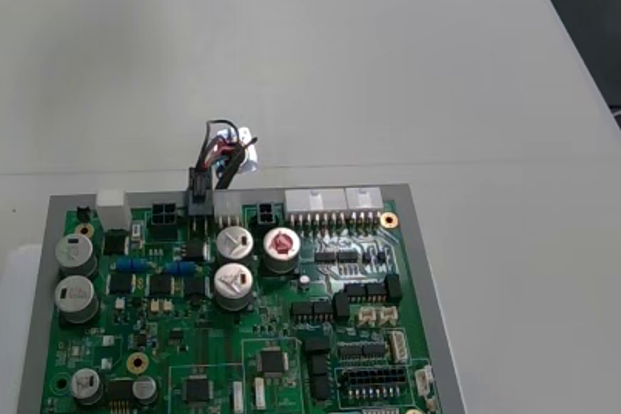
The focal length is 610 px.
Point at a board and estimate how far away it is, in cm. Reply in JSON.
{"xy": [336, 368], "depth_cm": 26.8}
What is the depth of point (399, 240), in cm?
30.5
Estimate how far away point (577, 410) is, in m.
0.391
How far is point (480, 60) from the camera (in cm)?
59.5
